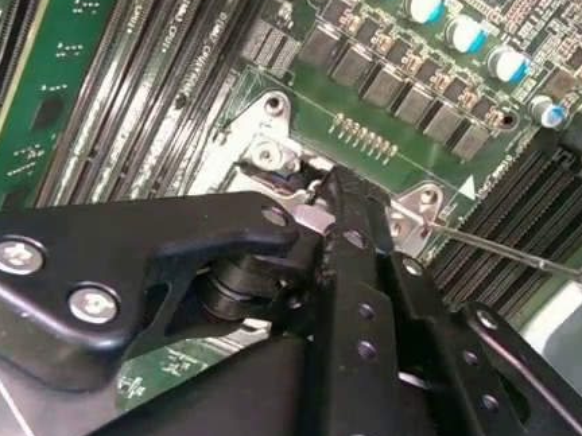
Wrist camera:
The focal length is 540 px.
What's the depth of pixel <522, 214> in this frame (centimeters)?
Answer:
16.8 centimeters.
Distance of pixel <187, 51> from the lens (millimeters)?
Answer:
149 millimeters.
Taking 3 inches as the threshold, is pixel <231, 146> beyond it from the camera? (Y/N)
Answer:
Y.
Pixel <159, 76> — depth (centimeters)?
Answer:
15.2 centimeters.
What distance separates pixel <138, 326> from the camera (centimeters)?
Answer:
7.1 centimeters.
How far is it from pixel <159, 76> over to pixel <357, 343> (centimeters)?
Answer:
10.3 centimeters.
